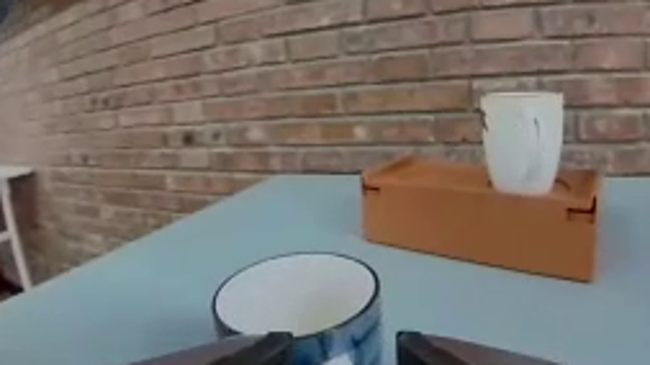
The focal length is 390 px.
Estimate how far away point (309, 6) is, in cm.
74.2
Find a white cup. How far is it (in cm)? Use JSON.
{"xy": [517, 122], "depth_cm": 31.1}
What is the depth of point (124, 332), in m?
0.283
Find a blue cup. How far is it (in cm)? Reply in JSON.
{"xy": [325, 299], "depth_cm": 18.4}
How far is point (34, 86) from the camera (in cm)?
126.0
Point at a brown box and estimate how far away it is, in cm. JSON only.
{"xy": [445, 209], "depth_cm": 36.3}
